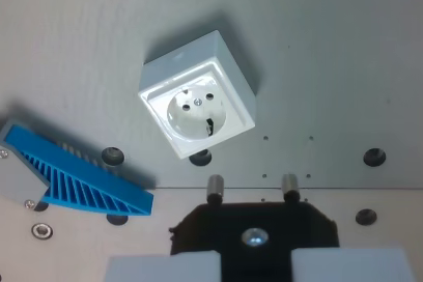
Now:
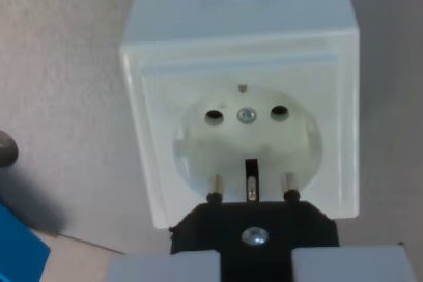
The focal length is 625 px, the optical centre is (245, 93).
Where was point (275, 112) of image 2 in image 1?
[208, 96]
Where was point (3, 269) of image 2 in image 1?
[134, 204]
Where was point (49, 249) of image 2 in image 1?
[153, 195]
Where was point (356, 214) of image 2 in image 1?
[252, 125]
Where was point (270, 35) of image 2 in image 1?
[187, 70]
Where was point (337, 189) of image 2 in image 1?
[238, 117]
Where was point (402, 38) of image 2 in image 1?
[257, 47]
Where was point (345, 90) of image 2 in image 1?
[221, 79]
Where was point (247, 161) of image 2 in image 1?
[206, 120]
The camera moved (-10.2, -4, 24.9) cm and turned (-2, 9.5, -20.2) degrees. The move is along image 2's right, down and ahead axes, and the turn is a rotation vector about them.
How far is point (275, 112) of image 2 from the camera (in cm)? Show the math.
Same point in image 1: (208, 96)
Lens distortion: small
Corrected for the turn = (208, 96) rotated by (2, -9.5, 20.2) degrees = (109, 43)
Disparity in x = 109 - 275 = -166 px
Pixels from centre = 109 - 245 = -136 px
Depth = (focal length · move right - pixels from centre · move ahead) / disparity = (625 · (-10.2) - (-136) · 24.9) / (-166) = (-6375 - (-3386.4)) / (-166) = -2988.6 / (-166) = 18.0 cm
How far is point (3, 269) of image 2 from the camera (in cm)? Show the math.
Same point in image 1: (134, 204)
Lens distortion: small
Corrected for the turn = (134, 204) rotated by (2, -9.5, 20.2) degrees = (-4, 121)
Disparity in y = 121 - 269 = -148 px
Pixels from centre = 121 - 93 = 28 px
Depth = (focal length · move down - pixels from centre · move ahead) / disparity = (625 · (-4) - 28 · 24.9) / (-148) = (-2500 - 697.2) / (-148) = -3197.2 / (-148) = 21.6 cm
